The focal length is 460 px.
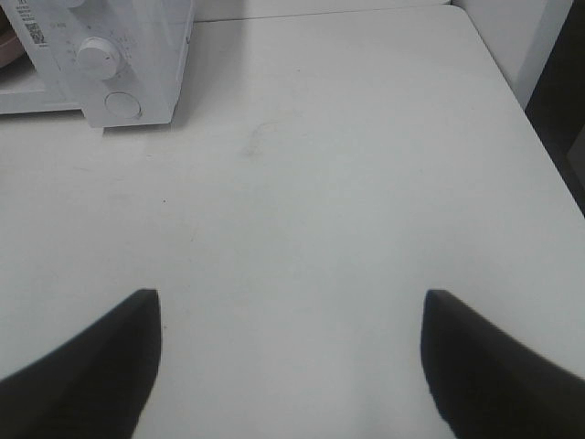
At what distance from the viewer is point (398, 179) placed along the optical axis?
18.41 inches

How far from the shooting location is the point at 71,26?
0.424 metres

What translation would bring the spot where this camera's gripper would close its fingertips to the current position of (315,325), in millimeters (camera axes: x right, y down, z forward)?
(19, 69, 248)

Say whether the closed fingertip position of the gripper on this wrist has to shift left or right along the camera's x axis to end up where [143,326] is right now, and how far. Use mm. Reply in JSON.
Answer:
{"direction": "left", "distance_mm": 34}

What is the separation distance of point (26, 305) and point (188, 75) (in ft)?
1.125

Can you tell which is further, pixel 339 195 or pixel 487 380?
pixel 339 195

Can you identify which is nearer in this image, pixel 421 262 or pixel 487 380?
pixel 487 380

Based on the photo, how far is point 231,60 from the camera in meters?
0.623

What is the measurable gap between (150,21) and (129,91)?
74 mm

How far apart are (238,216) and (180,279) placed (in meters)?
0.083

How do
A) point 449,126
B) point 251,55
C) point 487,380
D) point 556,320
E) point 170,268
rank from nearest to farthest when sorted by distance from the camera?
point 487,380
point 556,320
point 170,268
point 449,126
point 251,55

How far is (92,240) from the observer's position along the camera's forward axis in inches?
17.14

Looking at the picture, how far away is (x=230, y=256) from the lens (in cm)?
41.6

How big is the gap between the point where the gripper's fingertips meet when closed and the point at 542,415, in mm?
63

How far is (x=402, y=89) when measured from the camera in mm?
566

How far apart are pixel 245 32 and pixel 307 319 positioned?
1.506 feet

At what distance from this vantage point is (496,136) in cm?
50.3

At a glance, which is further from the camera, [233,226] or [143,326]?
[233,226]

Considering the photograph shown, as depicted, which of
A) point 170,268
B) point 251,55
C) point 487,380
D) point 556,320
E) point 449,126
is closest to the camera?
point 487,380

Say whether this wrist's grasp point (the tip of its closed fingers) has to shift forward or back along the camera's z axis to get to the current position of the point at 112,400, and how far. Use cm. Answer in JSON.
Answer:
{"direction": "back", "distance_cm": 3.1}

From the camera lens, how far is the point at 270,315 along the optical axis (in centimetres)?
37.7

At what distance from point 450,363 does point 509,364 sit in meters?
0.023

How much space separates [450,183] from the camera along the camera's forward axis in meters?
0.462

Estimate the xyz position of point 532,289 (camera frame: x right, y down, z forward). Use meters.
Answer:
(0.199, 0.073, 0.381)

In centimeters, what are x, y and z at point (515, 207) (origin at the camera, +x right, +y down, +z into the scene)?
(21.2, 0.6, 43.8)

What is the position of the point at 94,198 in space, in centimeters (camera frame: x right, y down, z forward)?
(-20.3, -0.3, 47.1)

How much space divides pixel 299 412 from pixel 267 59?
1.485 ft
